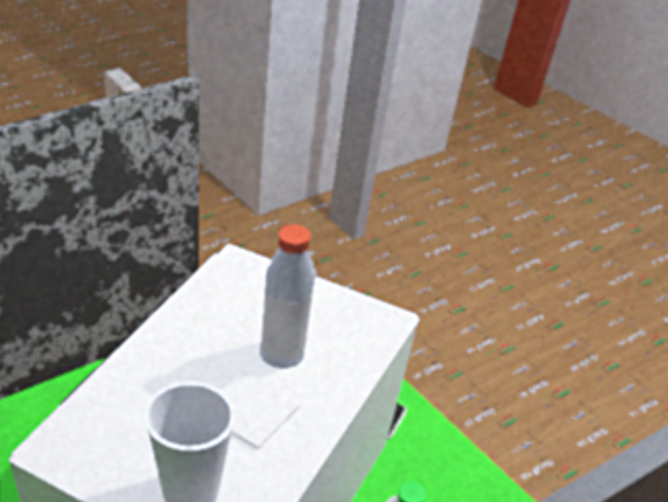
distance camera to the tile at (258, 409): 80.7 cm
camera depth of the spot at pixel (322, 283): 99.4 cm
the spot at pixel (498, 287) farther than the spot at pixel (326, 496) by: 177.9 cm
